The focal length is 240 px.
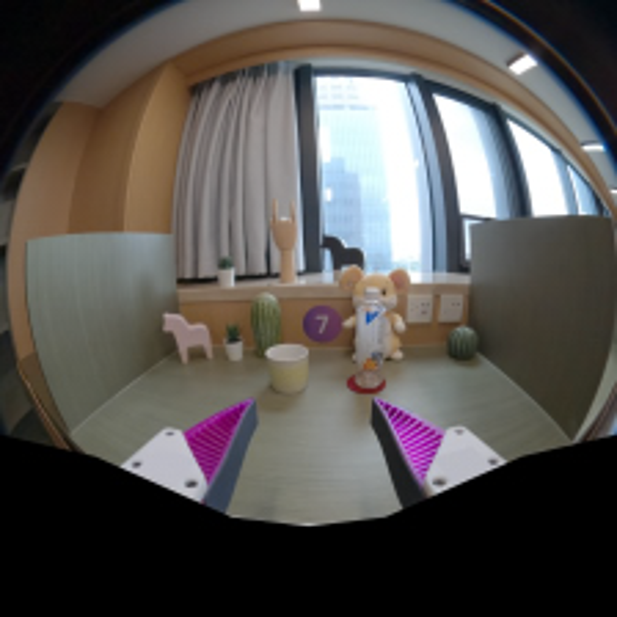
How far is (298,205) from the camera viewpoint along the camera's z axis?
102.1 cm

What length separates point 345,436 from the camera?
0.359 meters

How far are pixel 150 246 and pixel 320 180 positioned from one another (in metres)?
0.923

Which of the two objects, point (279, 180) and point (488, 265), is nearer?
point (488, 265)

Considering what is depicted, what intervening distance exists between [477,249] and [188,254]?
3.637 ft

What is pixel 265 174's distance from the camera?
0.954 m

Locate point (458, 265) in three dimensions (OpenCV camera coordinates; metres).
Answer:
(0.829, -0.232, 1.139)

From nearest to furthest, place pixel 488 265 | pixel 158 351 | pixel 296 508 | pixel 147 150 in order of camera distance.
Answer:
1. pixel 296 508
2. pixel 488 265
3. pixel 158 351
4. pixel 147 150

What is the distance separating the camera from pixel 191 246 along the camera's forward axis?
37.46 inches

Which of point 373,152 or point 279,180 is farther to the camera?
point 373,152

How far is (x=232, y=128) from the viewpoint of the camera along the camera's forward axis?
881 mm

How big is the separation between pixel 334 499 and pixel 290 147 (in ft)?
4.083

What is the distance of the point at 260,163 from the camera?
3.063ft

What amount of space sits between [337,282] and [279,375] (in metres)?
0.350

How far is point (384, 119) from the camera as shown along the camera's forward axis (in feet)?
3.647

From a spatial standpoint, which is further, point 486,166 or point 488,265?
point 486,166

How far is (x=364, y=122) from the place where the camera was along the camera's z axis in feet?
3.693

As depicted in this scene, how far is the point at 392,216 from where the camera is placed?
1.257 metres

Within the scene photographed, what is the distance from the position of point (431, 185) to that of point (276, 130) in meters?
0.935

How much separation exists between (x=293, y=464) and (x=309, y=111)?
4.960ft

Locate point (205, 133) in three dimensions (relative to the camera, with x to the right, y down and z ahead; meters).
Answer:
(-0.526, -0.880, 0.887)

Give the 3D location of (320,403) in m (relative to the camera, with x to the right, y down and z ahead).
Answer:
(0.024, 0.194, 0.463)

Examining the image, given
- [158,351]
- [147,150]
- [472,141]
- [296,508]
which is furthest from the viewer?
[472,141]
